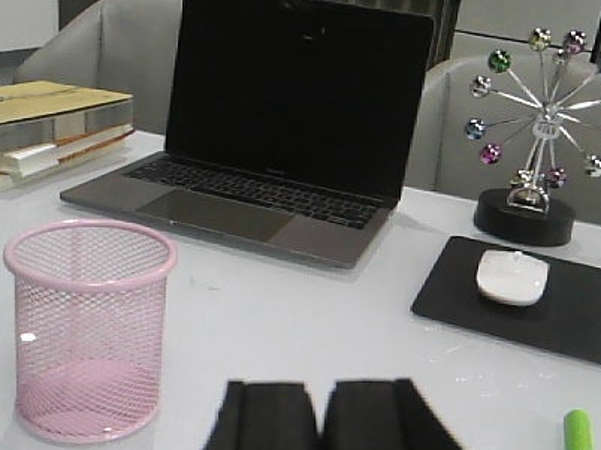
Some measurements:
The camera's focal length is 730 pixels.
Operator: farther from camera: the holder at pixel (90, 329) or the surface at (286, 147)?
(1) the surface at (286, 147)
(2) the holder at pixel (90, 329)
Robot: 1
Operator: farther from camera: the surface at (238, 68) or the surface at (96, 72)?
(1) the surface at (238, 68)
(2) the surface at (96, 72)
Robot: 2
Operator: farther from camera: the surface at (220, 393) or the surface at (375, 245)?
(1) the surface at (375, 245)
(2) the surface at (220, 393)
Robot: 1
